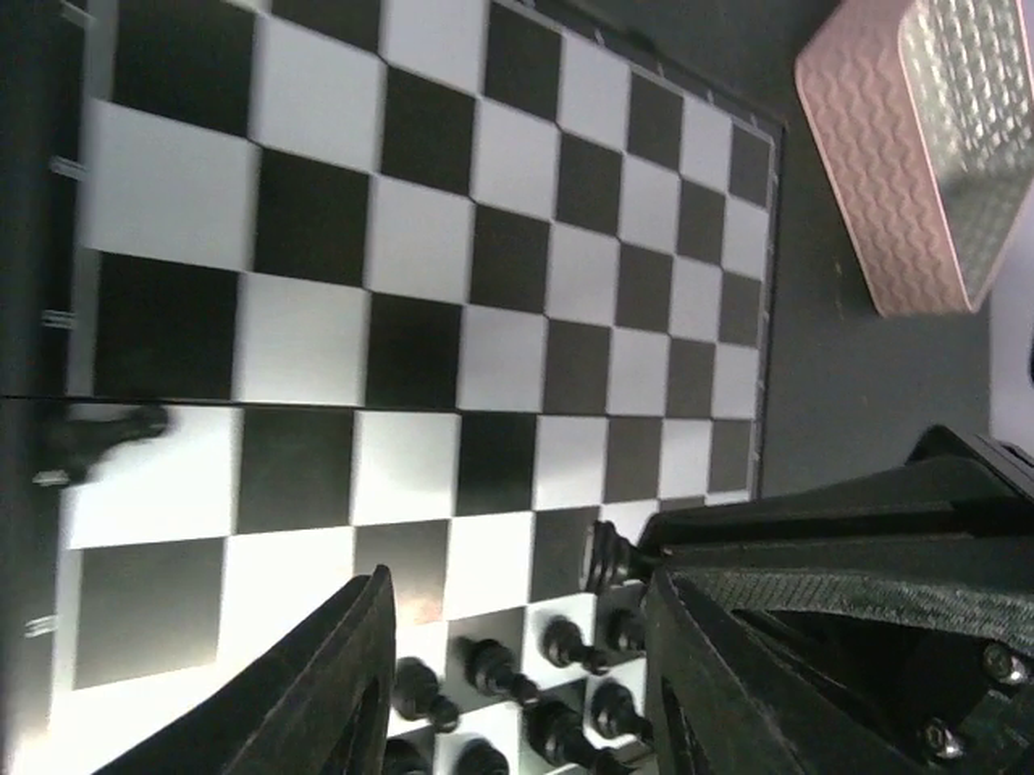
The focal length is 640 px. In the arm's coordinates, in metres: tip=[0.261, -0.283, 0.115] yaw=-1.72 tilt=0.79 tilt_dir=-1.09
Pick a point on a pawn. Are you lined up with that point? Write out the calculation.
Pawn: pixel (417, 698)
Going straight down, the gripper lands at: (312, 513)
Offset right in the image ≈ 0.027 m
Offset up in the image ≈ -0.055 m
Image right, in the arm's axes = (cos(yaw), sin(yaw)) = (cos(-1.72), sin(-1.72)) = (-0.149, -0.989)
Image up, in the arm's axes = (-sin(yaw), cos(yaw)) = (0.989, -0.149)
Move = offset right × image right + offset up × image up = 0.027 × (-0.149, -0.989) + (-0.055) × (0.989, -0.149) = (-0.058, -0.019) m
Target = tip + move = (0.261, -0.283) + (-0.058, -0.019) = (0.203, -0.302) m
Distance to move = √((-0.058)² + (-0.019)²) = 0.061 m
Lined up (within 0.02 m)? 0.061 ≥ 0.02, so no
